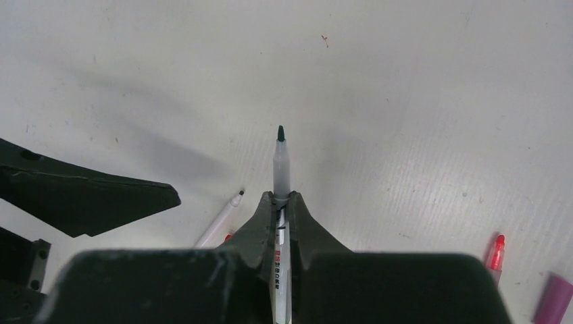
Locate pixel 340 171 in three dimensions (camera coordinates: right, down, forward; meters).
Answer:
(0.045, 0.005, 0.245)

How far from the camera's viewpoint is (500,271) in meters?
0.211

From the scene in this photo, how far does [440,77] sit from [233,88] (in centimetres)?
17.2

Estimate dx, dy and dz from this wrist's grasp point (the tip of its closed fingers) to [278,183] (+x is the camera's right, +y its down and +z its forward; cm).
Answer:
(-0.3, -0.9, -0.9)

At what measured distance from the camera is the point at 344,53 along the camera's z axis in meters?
0.239

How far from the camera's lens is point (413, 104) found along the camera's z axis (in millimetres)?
228

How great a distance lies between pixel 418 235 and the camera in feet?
0.759

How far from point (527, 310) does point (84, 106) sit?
17.55 inches

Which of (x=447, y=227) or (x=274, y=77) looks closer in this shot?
(x=447, y=227)

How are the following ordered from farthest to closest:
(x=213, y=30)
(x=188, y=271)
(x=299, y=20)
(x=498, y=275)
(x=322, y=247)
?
1. (x=213, y=30)
2. (x=299, y=20)
3. (x=498, y=275)
4. (x=322, y=247)
5. (x=188, y=271)

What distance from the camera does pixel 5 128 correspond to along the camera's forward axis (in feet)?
1.152

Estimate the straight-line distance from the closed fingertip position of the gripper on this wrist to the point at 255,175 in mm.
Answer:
120

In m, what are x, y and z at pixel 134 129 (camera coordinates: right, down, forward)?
(-0.158, -0.037, 0.299)

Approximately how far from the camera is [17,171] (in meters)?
0.148

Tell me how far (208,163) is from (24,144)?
0.248m

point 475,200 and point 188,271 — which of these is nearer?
point 188,271

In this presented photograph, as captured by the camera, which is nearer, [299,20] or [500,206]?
[500,206]

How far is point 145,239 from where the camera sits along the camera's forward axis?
0.303 m

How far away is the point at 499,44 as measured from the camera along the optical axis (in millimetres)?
210

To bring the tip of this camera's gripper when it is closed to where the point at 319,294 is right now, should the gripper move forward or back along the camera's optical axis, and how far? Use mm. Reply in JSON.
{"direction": "back", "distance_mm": 117}

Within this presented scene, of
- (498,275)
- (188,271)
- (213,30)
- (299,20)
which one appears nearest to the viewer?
(188,271)

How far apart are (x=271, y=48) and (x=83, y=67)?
215mm

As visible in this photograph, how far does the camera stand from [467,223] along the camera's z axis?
0.727ft

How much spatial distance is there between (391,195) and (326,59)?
4.88 inches

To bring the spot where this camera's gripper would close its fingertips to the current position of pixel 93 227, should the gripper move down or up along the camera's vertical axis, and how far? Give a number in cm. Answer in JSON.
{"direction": "down", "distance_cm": 2.3}

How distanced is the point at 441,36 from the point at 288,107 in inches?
5.13

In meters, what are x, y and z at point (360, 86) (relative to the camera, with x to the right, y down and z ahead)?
(0.060, -0.064, 0.237)
